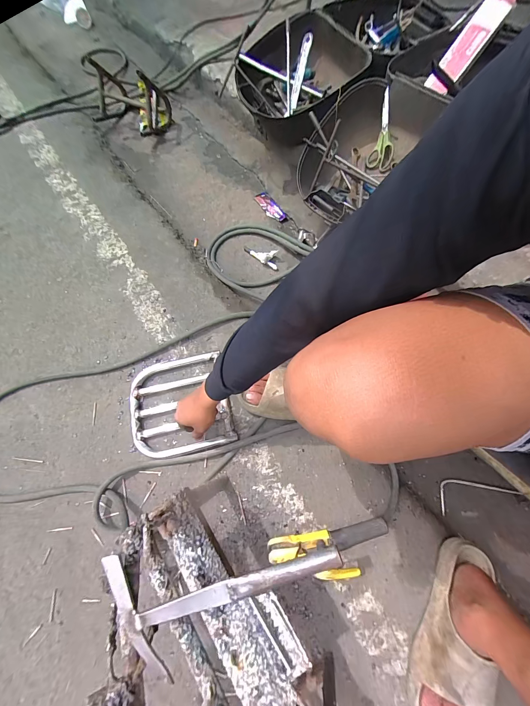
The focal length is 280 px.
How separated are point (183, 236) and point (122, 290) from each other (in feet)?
1.002

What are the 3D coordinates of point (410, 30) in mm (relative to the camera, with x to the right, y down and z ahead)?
(511, -1132, 972)

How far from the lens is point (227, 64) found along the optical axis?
1054 millimetres

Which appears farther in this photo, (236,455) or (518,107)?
(236,455)

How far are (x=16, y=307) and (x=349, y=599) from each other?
45.59 inches

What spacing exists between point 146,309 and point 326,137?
2.334 ft

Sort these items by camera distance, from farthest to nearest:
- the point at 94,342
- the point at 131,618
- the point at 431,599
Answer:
the point at 94,342, the point at 431,599, the point at 131,618

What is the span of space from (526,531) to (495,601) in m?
0.277

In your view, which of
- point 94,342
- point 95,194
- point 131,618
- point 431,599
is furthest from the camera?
point 95,194

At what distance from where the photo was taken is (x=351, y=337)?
0.703ft

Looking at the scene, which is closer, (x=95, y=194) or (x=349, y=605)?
(x=349, y=605)

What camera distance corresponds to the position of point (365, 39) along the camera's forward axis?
1.010 metres

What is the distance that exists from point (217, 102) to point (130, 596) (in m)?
1.540

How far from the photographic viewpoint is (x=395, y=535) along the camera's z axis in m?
0.600

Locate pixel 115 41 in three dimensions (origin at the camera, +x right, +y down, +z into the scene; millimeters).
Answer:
(-813, -1697, 1508)

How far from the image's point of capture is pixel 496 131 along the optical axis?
0.492 feet

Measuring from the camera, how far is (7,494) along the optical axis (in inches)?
25.24

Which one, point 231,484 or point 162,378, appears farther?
point 162,378

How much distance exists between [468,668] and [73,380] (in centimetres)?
99.7

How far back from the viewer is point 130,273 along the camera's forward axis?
876 millimetres

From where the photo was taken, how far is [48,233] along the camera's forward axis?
37.64 inches

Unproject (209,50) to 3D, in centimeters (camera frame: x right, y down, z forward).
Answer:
(-22.2, -121.6, 111.5)

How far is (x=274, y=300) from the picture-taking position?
1.155 ft
